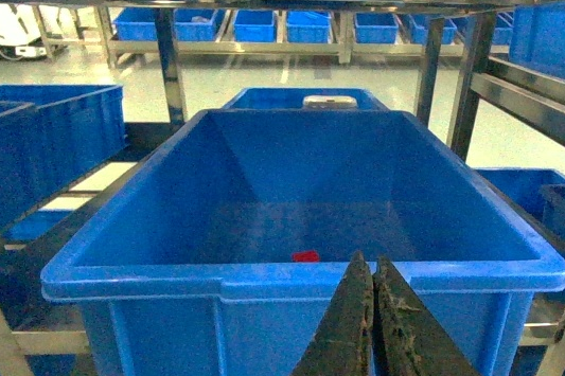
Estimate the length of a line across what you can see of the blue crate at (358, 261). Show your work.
True span ≈ 34.7 cm
Edges: (50, 261), (563, 261)
Apparent span = 563 - 50 = 513 px
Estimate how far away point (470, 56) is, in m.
1.04
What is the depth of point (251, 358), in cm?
29.7
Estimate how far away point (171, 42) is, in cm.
102.5
